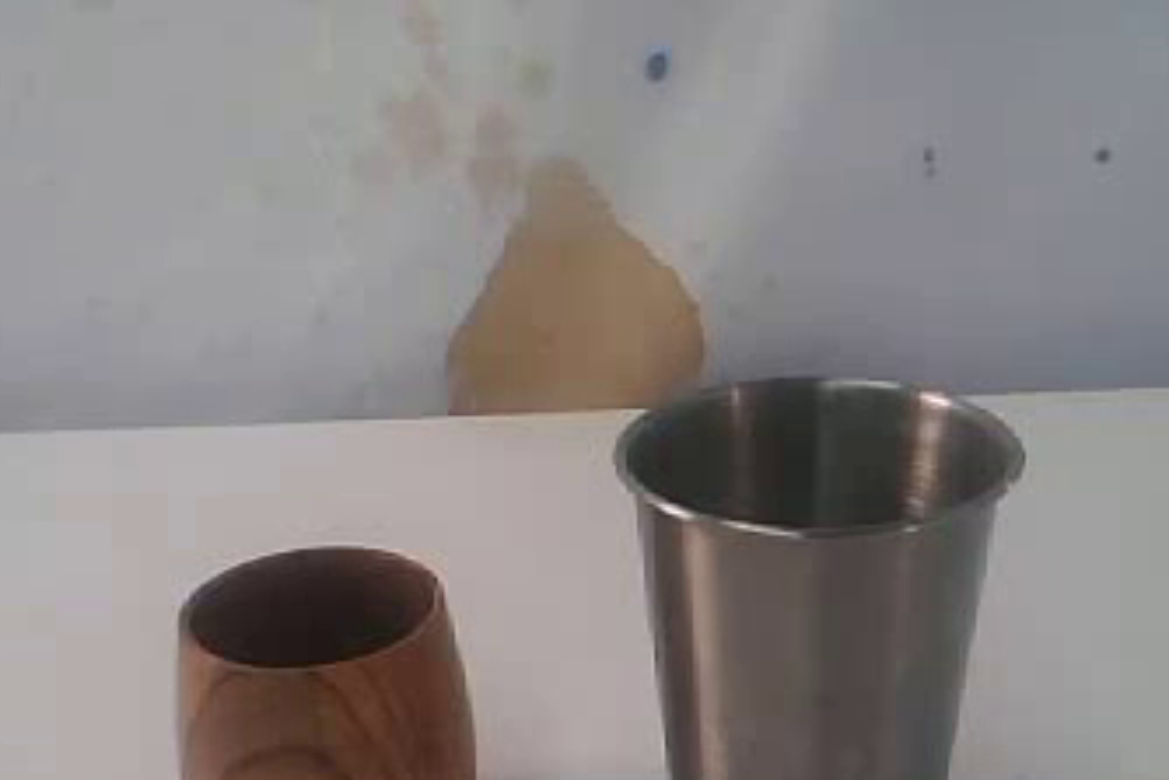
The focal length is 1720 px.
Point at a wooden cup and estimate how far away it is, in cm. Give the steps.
Location: (320, 676)
Edges: (179, 748), (468, 716)
Size in the image = √((468 − 179)² + (748 − 716)²) = 291 px
Real size ≈ 6.7 cm
Distance = focal length × real size / size in the image = 1720 × 6.7 / 291 = 39.6 cm
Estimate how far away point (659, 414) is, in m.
0.39
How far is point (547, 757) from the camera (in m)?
0.48
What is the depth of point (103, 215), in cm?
69.3
